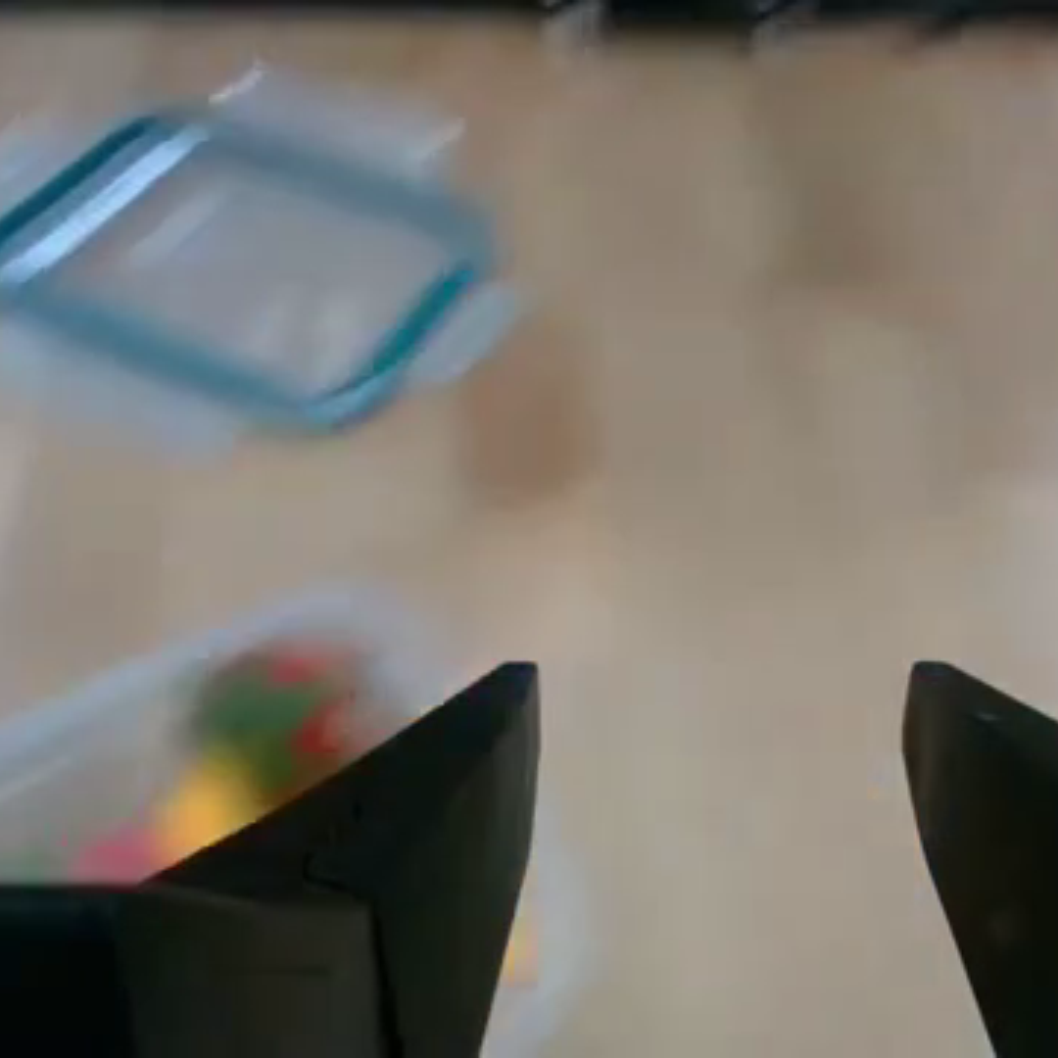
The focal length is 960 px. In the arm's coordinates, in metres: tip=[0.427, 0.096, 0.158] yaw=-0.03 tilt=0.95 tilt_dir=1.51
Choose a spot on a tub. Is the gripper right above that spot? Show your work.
Tub: pixel (133, 780)
Spot straight below the gripper: (649, 974)
Error right in the picture: about -0.142 m
Error up in the picture: about 0.046 m
Picture right, in the arm's axes = (cos(yaw), sin(yaw)) = (cos(-0.03), sin(-0.03)) = (1.000, -0.030)
Picture up, in the arm's axes = (-sin(yaw), cos(yaw)) = (0.030, 1.000)
Move = error right * picture right + error up * picture up = -0.142 * (1.000, -0.030) + 0.046 * (0.030, 1.000) = (-0.141, 0.050) m
Goal = tip + move = (0.427, 0.096) + (-0.141, 0.050) = (0.286, 0.146) m
Distance to move = sqrt((-0.141)^2 + 0.050^2) = 0.150 m
Lined up (within 0.02 m)? 0.150 >= 0.02, so no
